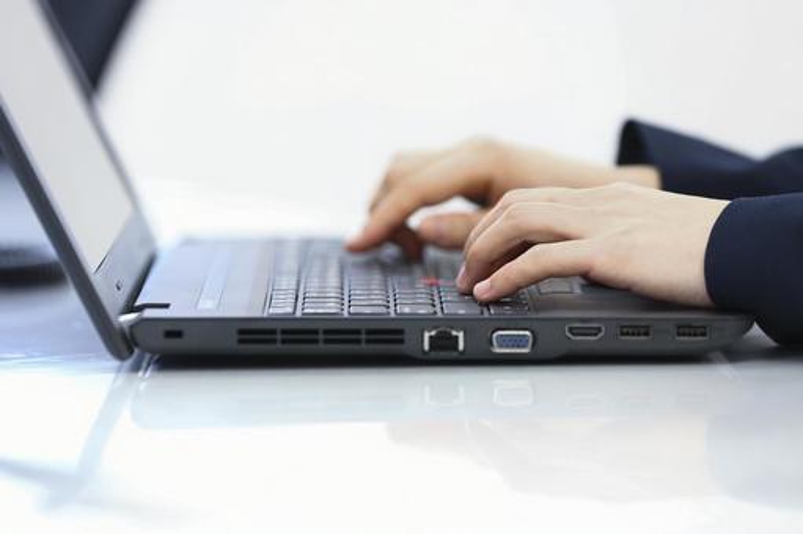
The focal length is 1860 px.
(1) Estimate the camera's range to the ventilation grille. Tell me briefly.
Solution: Looks like 28.7 inches.
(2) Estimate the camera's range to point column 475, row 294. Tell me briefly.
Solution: Looks like 29.3 inches.
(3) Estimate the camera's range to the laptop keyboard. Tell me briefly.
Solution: Looks like 30.6 inches.
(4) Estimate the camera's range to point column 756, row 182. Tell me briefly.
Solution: Looks like 35.8 inches.
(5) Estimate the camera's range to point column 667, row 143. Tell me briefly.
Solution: Looks like 37.2 inches.
